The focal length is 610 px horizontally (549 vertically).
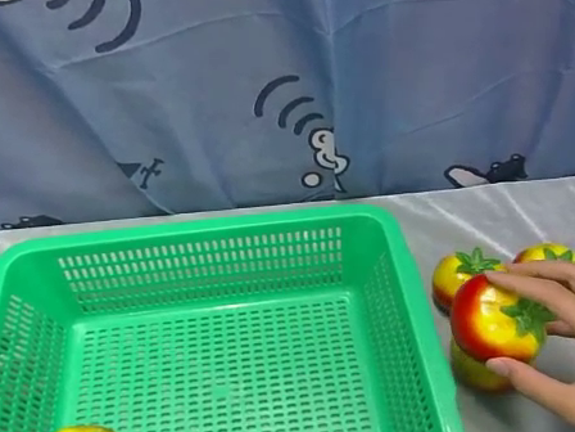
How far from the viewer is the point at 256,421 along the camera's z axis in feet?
1.74

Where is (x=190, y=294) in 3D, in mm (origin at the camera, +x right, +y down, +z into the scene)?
(-93, 84, 603)

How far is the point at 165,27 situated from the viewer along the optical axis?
1.707 feet

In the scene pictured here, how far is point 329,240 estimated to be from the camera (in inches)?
22.62

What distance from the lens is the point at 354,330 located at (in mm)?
577

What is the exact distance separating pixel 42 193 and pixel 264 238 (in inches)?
9.95

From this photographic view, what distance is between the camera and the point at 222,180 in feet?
2.20

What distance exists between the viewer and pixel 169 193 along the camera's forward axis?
2.218 ft

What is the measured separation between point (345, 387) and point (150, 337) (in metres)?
0.19

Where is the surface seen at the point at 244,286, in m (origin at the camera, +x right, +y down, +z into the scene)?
(-0.041, 0.075, 0.599)

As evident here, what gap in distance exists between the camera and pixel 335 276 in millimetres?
589

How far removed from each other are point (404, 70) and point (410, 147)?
101mm

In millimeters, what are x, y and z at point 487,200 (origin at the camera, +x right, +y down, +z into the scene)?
(225, -19, 677)

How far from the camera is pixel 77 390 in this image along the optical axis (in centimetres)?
56.4

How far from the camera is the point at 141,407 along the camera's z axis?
0.55 metres
